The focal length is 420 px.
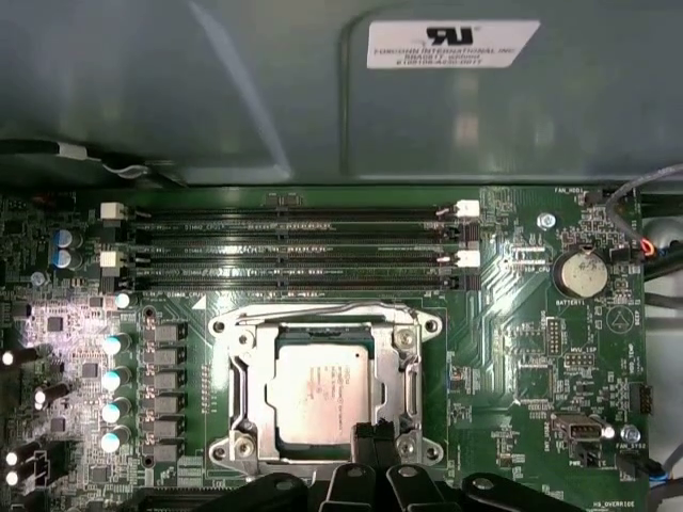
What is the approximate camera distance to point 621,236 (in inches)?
7.40

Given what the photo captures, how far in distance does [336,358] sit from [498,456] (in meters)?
0.084

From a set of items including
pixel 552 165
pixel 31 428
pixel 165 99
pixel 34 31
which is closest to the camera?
pixel 34 31

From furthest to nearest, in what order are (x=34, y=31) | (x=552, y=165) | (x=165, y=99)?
1. (x=552, y=165)
2. (x=165, y=99)
3. (x=34, y=31)

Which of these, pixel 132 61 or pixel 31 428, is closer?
pixel 132 61

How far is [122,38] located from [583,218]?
18.7cm

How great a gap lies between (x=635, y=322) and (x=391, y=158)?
0.438ft

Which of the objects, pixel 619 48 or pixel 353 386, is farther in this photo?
pixel 353 386

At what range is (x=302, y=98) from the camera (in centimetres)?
10.5

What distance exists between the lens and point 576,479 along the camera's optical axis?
18.4 centimetres

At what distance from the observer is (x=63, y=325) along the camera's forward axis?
189 millimetres

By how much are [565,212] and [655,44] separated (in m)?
0.118

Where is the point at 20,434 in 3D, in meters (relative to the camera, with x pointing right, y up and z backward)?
(-0.143, -0.077, -0.187)

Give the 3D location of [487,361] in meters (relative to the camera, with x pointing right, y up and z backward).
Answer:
(0.065, -0.044, -0.187)

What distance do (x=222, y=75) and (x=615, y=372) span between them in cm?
19.7

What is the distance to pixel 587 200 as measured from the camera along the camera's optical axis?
0.615ft

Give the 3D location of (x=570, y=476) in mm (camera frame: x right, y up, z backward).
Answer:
(102, -94, -184)

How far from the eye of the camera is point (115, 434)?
0.179 meters

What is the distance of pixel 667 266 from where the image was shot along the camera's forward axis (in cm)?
19.7

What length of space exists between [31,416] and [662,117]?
26.3cm

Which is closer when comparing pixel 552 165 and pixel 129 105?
pixel 129 105

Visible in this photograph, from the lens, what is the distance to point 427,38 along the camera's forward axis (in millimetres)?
79

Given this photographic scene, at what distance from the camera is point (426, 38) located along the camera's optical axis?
79 millimetres
